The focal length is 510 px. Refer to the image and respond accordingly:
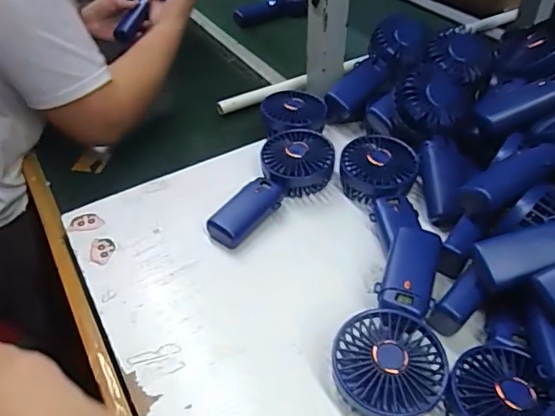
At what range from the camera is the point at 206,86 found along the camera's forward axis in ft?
2.966

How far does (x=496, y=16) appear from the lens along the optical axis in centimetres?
103.5

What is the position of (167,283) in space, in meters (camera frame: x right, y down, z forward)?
(-0.113, 0.078, 0.512)

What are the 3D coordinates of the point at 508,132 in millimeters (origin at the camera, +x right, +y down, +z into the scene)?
(247, -82, 563)

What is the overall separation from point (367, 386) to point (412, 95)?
13.22 inches

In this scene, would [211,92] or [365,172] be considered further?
[211,92]

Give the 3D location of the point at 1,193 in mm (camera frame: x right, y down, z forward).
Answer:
(-392, -20, 688)

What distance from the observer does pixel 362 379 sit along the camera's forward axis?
1.316ft

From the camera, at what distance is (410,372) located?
0.401 metres

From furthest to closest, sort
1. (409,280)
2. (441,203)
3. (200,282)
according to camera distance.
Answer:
(441,203)
(200,282)
(409,280)

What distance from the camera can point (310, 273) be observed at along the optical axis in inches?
20.32

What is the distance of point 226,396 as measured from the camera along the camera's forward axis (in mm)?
428

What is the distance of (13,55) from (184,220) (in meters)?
0.288

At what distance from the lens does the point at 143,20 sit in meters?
0.930

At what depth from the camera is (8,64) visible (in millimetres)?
585

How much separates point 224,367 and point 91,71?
1.337 feet

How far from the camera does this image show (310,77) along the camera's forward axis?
72.6 cm

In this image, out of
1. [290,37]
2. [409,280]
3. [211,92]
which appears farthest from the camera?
[290,37]

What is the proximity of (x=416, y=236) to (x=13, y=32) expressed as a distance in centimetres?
50.1

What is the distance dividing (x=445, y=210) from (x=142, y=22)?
670 mm

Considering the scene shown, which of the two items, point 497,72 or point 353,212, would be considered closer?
point 353,212

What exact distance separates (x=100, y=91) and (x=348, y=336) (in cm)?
43.3

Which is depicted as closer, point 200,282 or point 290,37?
point 200,282
